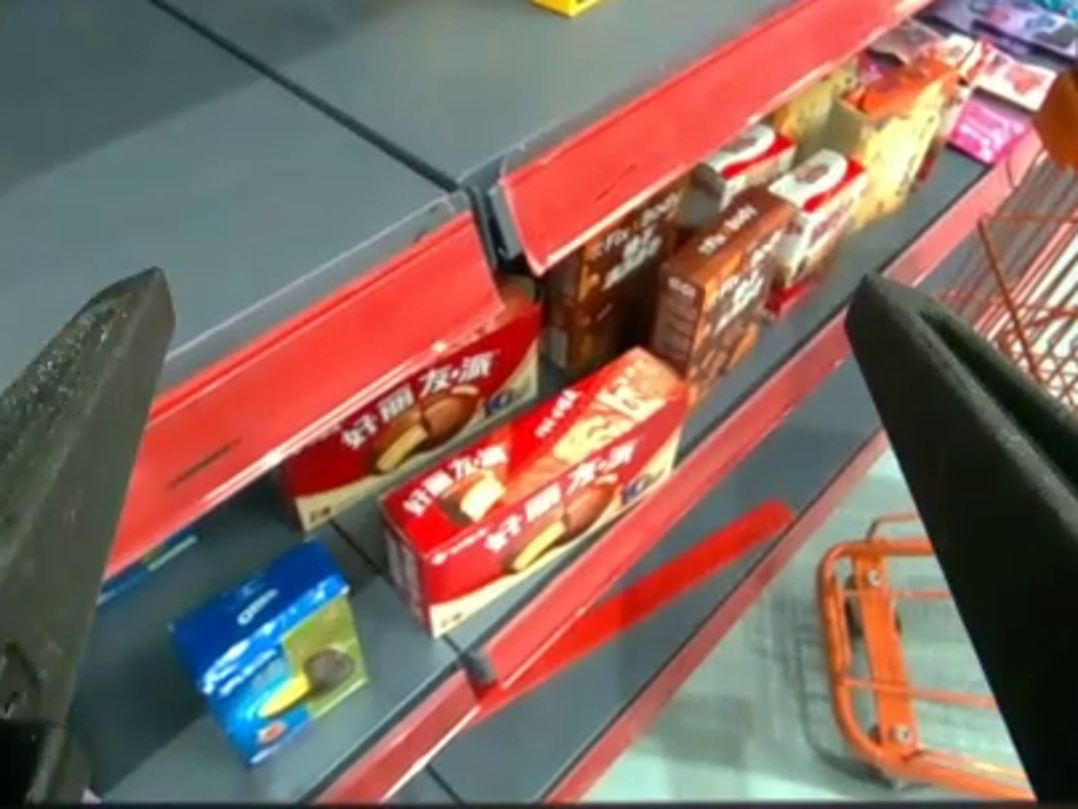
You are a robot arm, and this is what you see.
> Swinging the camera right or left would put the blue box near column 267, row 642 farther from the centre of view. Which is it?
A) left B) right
B) right
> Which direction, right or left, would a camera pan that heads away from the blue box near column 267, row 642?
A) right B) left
A) right
